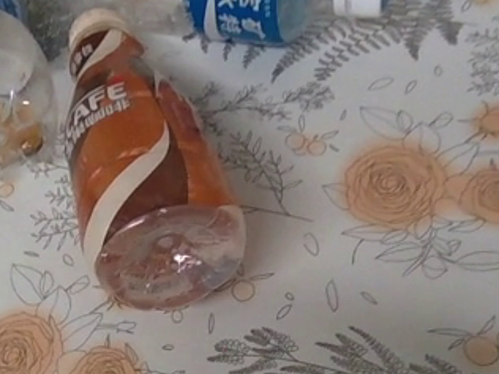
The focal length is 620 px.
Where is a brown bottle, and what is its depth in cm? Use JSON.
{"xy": [160, 215], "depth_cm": 19.9}
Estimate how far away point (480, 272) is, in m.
0.23
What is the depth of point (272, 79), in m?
0.30
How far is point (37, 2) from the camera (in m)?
0.37
